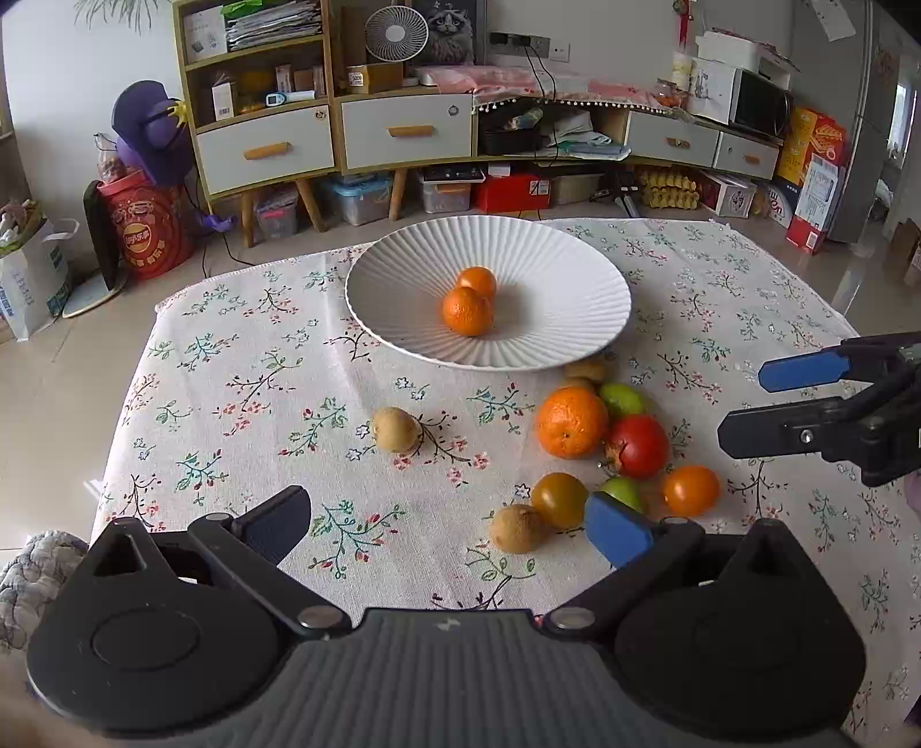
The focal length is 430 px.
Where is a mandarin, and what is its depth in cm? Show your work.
Location: (465, 310)
Opposite edges: (441, 312), (492, 312)
Size in the image = 492 - 441 = 51 px
True size ~ 3.5 cm
Depth = focal length * true size / size in the image = 430 * 3.5 / 51 = 29.5 cm
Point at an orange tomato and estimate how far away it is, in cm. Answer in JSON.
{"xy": [692, 487], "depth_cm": 20.2}
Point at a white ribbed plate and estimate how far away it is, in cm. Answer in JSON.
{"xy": [561, 297], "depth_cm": 32.7}
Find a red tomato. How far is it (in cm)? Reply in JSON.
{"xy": [638, 445], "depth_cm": 21.6}
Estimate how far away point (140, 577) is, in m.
0.06
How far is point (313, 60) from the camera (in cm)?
89.3
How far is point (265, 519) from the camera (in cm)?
10.5
